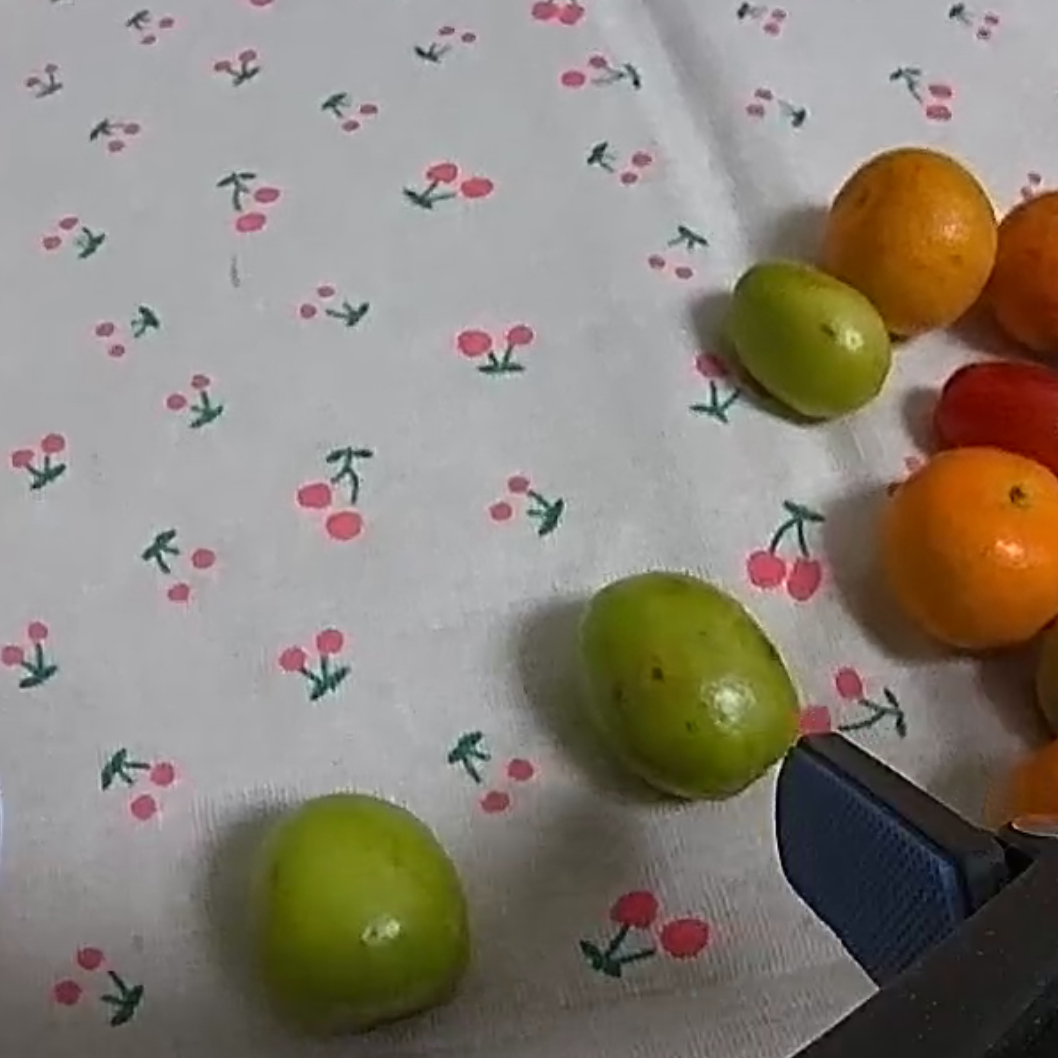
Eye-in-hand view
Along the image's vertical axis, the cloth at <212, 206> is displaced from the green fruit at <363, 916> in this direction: up.
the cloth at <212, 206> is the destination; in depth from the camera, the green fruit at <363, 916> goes farther
